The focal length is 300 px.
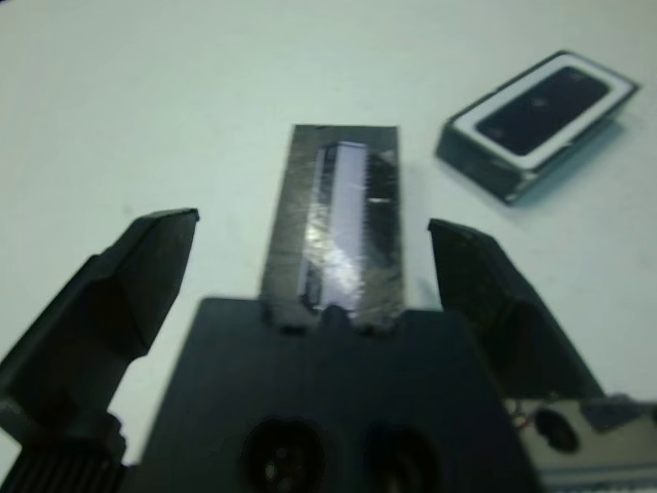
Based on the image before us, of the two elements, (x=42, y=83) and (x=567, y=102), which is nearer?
(x=567, y=102)

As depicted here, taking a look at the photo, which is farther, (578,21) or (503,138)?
(578,21)

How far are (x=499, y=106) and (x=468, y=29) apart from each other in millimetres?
120

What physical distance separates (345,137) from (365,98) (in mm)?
77

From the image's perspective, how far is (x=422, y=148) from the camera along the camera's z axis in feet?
0.570

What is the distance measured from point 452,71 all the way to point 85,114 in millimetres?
259

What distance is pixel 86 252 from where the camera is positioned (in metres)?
0.156

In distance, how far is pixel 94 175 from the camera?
0.184m

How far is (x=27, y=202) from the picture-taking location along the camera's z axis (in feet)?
0.583

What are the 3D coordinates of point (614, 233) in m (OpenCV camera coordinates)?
(0.141, -0.007, 0.138)

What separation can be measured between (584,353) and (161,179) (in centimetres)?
21.8

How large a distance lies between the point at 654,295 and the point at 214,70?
288 millimetres

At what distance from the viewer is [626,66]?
19.7 cm

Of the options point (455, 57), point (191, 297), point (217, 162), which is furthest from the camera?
point (455, 57)

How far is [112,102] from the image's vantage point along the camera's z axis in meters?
0.220

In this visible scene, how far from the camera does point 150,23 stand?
276 millimetres

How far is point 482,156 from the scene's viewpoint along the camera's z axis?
0.146m

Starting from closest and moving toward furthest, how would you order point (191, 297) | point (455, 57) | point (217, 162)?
point (191, 297) < point (217, 162) < point (455, 57)

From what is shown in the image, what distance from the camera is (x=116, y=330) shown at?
0.233 feet

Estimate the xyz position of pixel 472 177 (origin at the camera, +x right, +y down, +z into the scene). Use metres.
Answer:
(0.084, -0.037, 0.157)

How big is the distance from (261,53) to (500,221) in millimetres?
209

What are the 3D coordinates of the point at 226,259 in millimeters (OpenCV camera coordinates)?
(-41, 5, 148)

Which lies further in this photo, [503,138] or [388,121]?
[388,121]
